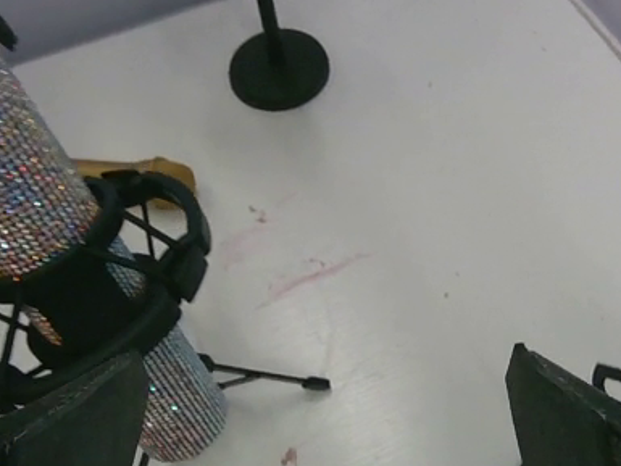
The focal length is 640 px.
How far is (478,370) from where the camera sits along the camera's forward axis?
0.517m

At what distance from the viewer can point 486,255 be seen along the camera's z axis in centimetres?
57.3

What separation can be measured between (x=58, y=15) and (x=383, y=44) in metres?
0.386

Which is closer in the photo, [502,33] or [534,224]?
[534,224]

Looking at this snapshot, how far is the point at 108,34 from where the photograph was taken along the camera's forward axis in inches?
31.23

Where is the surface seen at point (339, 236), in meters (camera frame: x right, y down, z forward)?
(0.028, 0.004, 0.600)

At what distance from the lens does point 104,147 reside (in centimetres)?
68.7

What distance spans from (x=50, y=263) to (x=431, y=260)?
42.8cm

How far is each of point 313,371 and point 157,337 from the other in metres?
0.360

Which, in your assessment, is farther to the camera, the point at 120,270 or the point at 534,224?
the point at 534,224

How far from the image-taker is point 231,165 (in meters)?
0.657

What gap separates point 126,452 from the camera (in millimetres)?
135

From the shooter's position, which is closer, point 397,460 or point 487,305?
point 397,460

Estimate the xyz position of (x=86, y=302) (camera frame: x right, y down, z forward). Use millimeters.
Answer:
(-69, 22, 200)

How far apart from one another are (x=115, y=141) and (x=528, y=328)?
18.09 inches

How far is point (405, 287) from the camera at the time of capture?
1.851ft

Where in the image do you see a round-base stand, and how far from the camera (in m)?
[276,63], 0.698 m

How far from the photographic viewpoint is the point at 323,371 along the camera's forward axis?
0.532 metres
